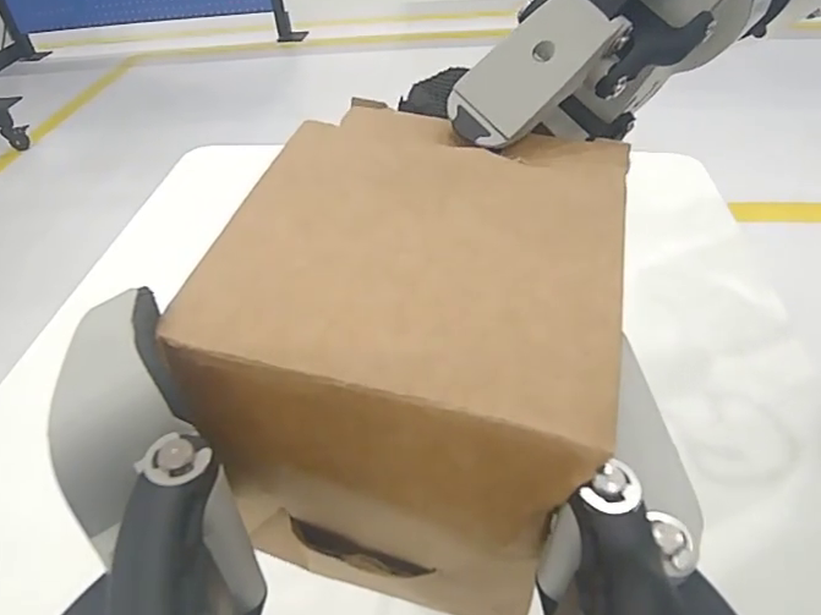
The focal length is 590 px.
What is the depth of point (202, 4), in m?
2.98
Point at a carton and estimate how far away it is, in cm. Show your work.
Position in the image: (409, 292)
Endpoints: (162, 318), (616, 394)
Size in pixels = √((616 − 162)² + (394 − 318)²) = 460 px
Real size ≈ 7.5 cm
Distance = focal length × real size / size in pixels = 590 × 7.5 / 460 = 9.6 cm
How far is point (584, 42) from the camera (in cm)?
15.1
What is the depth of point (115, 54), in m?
3.18
